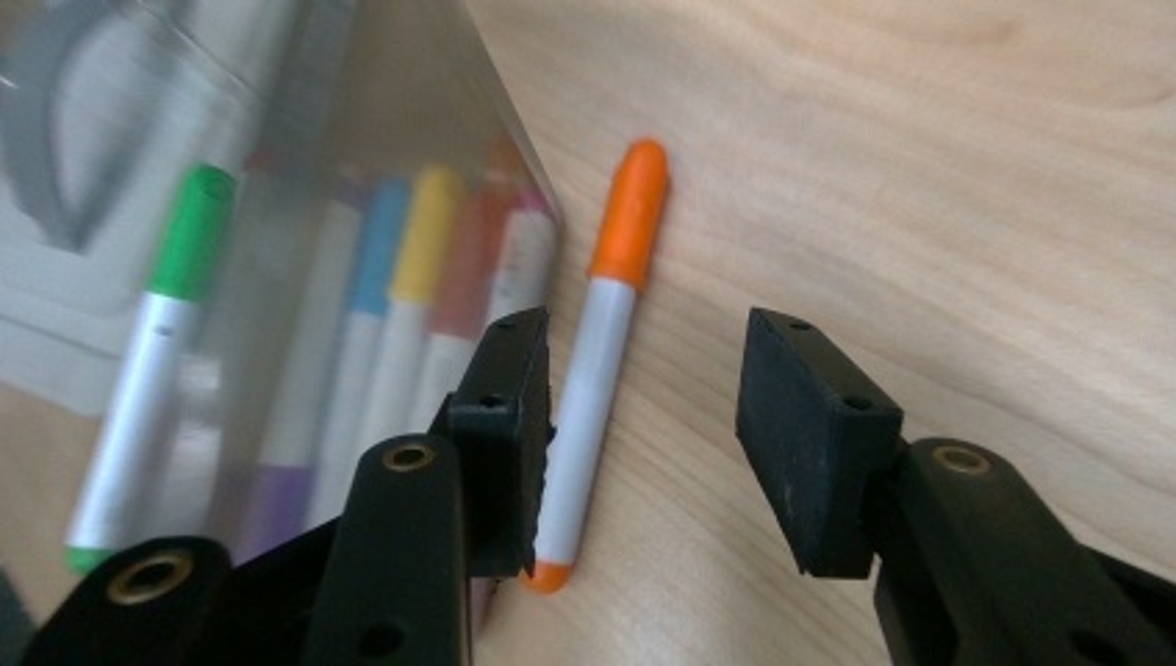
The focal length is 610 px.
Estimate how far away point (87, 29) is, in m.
0.233
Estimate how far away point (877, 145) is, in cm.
17.9
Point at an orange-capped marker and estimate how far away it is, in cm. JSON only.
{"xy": [603, 362], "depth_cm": 17.3}
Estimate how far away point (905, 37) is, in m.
0.184
